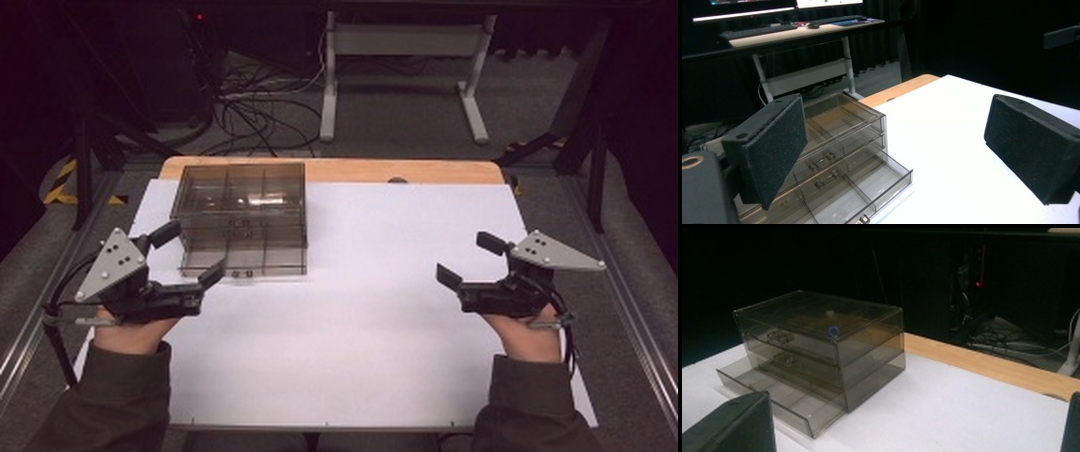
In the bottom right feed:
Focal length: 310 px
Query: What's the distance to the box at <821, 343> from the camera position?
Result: 37.4 cm
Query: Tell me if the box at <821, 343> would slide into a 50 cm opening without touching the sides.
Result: yes
